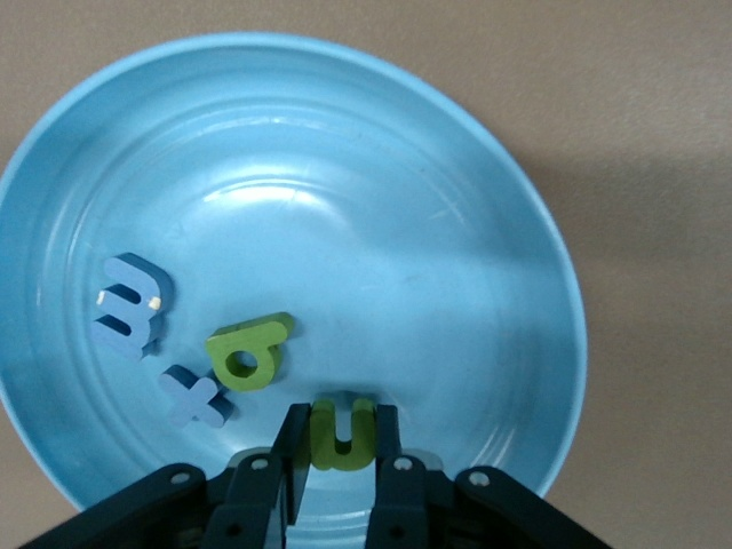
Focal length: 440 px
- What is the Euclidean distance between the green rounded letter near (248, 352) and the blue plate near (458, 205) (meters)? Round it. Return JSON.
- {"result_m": 0.09}
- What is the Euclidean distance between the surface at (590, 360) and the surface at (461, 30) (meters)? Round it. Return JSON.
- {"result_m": 0.12}
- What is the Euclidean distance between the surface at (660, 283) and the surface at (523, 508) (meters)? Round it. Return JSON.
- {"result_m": 0.09}
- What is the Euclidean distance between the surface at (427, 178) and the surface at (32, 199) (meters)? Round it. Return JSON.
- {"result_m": 0.13}
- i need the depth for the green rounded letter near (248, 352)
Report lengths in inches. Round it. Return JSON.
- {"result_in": 6}
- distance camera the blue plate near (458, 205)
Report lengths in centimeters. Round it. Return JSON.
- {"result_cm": 14}
